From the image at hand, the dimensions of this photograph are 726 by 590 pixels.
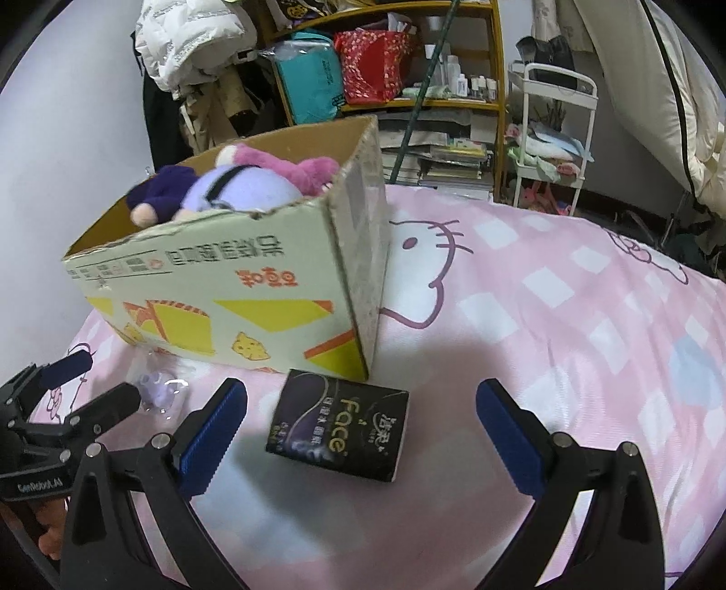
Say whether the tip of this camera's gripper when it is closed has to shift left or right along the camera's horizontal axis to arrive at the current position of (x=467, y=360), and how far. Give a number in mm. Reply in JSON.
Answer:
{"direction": "right", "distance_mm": 61}

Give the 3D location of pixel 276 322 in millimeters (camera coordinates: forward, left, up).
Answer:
(121, 38, -10)

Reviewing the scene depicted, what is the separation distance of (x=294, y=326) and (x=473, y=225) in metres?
0.189

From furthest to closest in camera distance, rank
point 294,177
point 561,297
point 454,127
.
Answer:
point 454,127 > point 561,297 > point 294,177

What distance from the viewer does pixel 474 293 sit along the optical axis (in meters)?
0.184

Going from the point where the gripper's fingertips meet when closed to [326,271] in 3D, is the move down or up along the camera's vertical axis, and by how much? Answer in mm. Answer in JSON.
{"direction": "up", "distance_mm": 47}

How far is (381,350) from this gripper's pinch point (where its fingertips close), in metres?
0.041

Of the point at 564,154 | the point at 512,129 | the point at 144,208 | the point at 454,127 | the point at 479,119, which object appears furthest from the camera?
the point at 454,127

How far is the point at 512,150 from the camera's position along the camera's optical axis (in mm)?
574

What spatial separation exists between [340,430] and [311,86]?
0.871m

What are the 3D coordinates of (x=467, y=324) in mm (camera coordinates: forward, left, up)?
(169, -67, -15)

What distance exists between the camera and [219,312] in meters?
0.122

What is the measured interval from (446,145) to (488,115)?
177 mm

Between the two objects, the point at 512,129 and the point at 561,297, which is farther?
the point at 512,129

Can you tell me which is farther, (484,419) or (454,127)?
(454,127)

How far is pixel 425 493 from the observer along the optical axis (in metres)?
0.111

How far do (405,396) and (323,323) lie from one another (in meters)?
0.053

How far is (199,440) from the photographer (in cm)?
6.6

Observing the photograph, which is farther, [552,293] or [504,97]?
[504,97]

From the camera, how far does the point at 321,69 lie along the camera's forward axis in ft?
1.947

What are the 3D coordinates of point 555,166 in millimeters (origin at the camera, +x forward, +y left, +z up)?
(516, -484, 337)

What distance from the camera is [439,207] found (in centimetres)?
25.8

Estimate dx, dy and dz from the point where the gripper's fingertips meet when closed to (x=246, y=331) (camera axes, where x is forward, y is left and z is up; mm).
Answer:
(2, 59, 21)

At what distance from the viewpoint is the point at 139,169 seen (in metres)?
0.758

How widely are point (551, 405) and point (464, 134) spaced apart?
893 mm

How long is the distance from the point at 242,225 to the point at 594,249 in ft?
0.955

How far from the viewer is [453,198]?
266mm
